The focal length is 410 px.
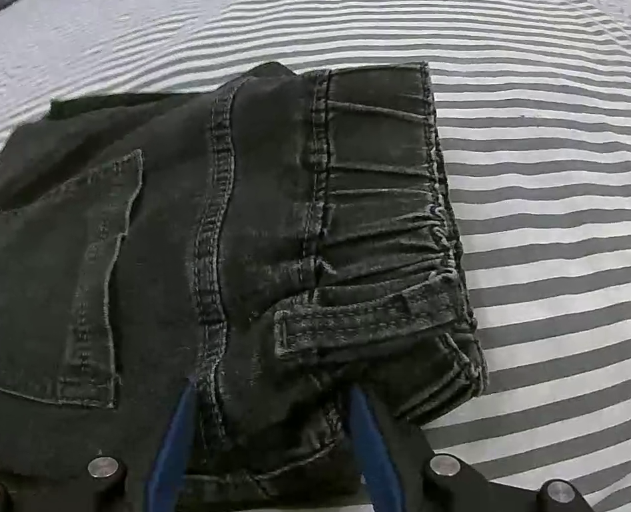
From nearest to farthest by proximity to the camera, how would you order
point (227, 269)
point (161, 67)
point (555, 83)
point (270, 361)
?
point (270, 361)
point (227, 269)
point (555, 83)
point (161, 67)

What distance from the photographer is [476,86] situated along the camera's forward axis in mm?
236

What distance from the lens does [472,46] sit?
0.265 metres

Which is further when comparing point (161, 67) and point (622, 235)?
point (161, 67)

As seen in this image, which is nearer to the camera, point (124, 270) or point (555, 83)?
point (124, 270)

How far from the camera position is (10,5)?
69.5 cm

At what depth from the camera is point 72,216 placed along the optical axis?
0.185 m

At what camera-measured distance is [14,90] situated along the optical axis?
12.83 inches

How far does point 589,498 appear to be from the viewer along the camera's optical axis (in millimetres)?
112

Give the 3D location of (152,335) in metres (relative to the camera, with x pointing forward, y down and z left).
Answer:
(0.148, 0.031, 0.062)

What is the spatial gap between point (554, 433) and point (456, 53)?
250 mm

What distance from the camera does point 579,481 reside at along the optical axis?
0.378 feet

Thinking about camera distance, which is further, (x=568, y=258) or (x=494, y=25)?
(x=494, y=25)

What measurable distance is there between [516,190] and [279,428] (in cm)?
15.7

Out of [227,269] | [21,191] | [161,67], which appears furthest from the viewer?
[161,67]

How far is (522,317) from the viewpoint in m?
0.153

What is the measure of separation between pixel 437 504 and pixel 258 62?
0.920 ft

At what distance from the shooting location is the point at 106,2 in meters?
0.438

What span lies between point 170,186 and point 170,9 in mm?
312

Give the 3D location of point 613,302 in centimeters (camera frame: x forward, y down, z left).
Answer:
(15.1, 1.8, -13.8)

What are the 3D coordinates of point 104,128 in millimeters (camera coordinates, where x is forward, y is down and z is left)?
(209, -77, 120)

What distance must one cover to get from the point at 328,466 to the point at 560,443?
0.090 metres

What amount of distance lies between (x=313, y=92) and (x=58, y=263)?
0.144m
